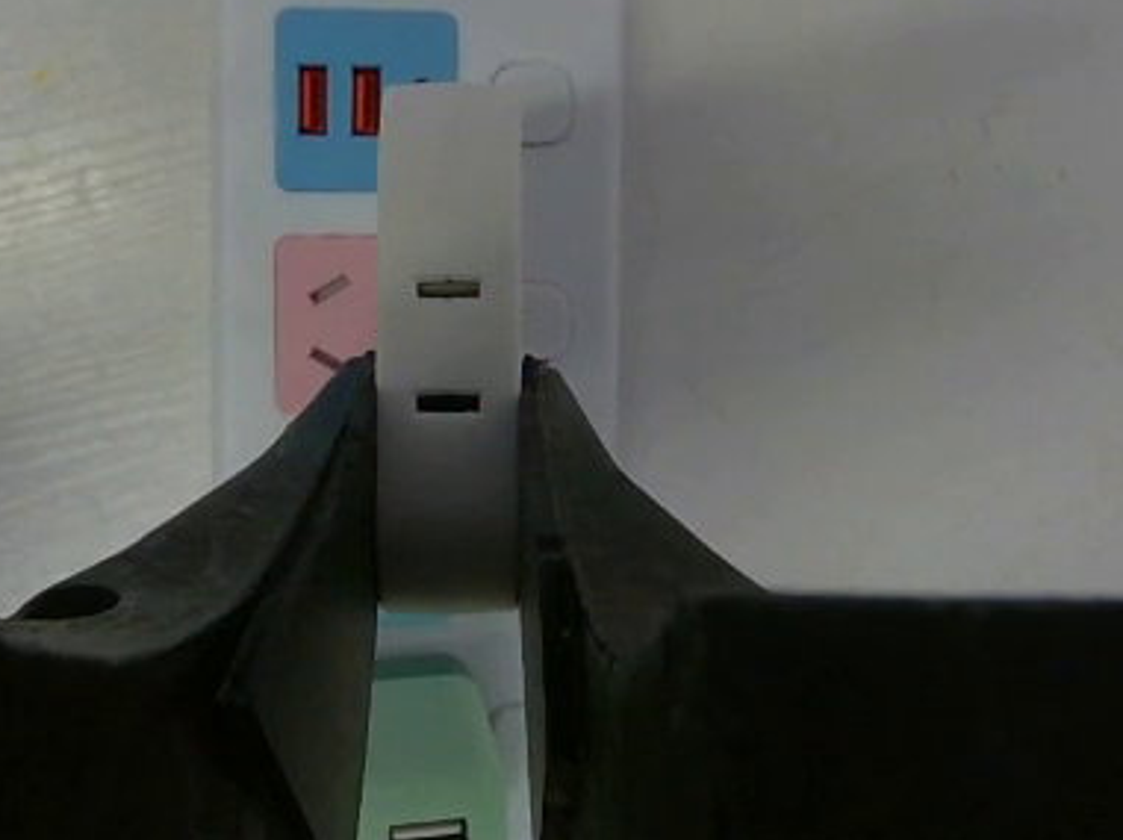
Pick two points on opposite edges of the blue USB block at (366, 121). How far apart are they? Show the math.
Real size ≈ 3.3 cm
Edges: (366, 10), (366, 190)
Size in pixels = 190 - 10 = 180 px
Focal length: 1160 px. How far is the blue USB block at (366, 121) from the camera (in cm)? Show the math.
Distance = focal length * real size / size in pixels = 1160 * 3.3 / 180 = 21.3 cm
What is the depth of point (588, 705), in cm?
7.0
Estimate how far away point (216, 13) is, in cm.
23.9
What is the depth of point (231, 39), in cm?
21.1
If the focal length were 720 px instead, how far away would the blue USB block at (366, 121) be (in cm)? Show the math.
Distance = focal length * real size / size in pixels = 720 * 3.3 / 180 = 13.2 cm
